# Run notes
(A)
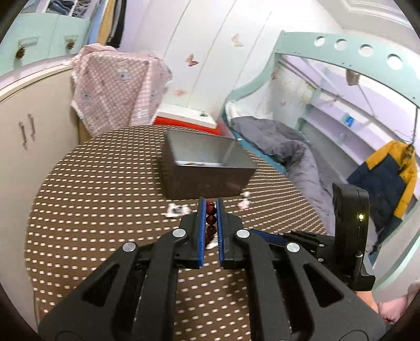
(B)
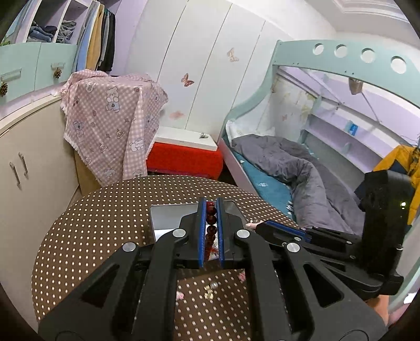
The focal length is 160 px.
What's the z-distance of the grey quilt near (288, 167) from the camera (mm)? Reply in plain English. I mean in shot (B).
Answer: The z-distance from the camera to the grey quilt near (288, 167) is 1089 millimeters.
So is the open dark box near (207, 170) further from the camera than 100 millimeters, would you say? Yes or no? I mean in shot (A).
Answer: yes
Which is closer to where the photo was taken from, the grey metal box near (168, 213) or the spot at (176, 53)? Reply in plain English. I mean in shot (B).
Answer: The nearer to the camera, of the grey metal box near (168, 213) and the spot at (176, 53), is the grey metal box near (168, 213).
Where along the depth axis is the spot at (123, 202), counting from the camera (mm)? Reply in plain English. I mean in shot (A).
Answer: The depth of the spot at (123, 202) is 186 millimeters.
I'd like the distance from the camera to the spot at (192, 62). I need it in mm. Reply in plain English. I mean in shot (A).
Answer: The z-distance from the camera to the spot at (192, 62) is 1322 millimeters.
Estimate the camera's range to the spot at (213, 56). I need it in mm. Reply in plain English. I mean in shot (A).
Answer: The scene depth at the spot at (213, 56) is 1319 millimeters.
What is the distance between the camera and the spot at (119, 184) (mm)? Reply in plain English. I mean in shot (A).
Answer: The range from the camera to the spot at (119, 184) is 206 millimeters.
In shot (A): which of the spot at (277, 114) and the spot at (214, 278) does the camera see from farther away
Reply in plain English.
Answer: Looking at the spot at (277, 114) and the spot at (214, 278), the one further back is the spot at (277, 114).
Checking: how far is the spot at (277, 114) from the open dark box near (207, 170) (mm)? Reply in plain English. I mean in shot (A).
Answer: The vector from the spot at (277, 114) to the open dark box near (207, 170) has a length of 1915 millimeters.
